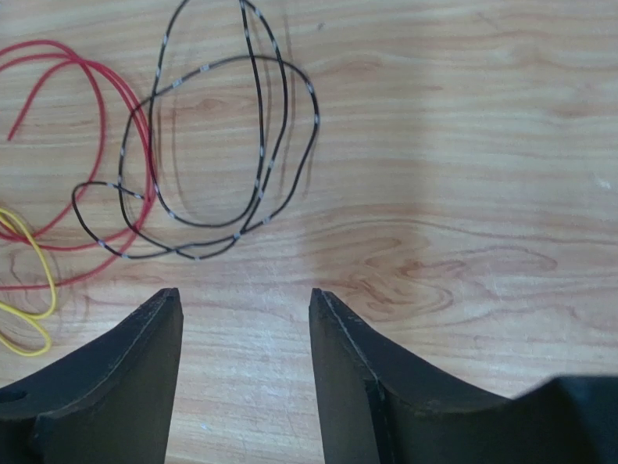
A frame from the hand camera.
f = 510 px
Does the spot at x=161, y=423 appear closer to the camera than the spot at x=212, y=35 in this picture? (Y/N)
Y
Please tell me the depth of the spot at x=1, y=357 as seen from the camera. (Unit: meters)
0.250 m
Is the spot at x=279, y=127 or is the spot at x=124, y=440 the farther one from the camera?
the spot at x=279, y=127
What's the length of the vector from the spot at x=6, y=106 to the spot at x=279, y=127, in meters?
0.144 m
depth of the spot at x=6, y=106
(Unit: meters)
0.238 m
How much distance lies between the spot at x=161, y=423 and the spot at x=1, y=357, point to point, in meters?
0.190 m
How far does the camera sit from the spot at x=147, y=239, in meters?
0.227 m
